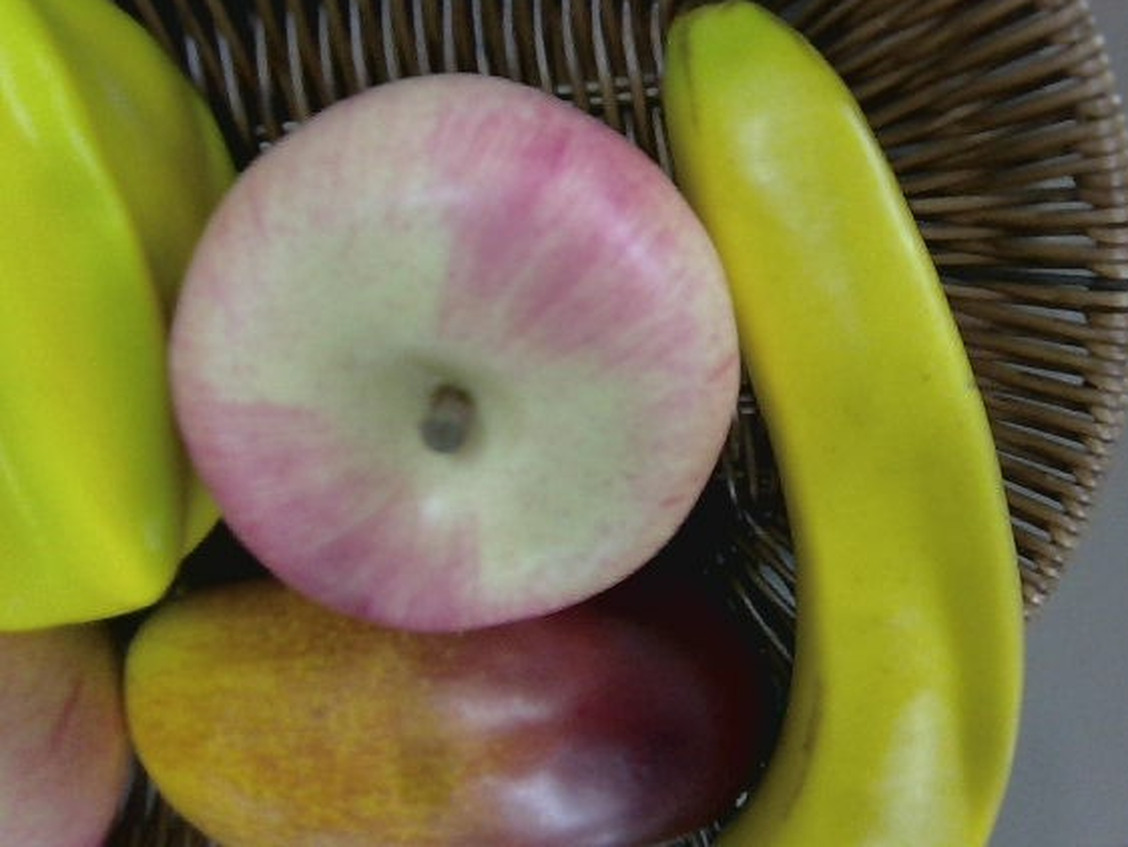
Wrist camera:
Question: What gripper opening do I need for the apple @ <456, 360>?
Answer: About 7.4 centimeters.

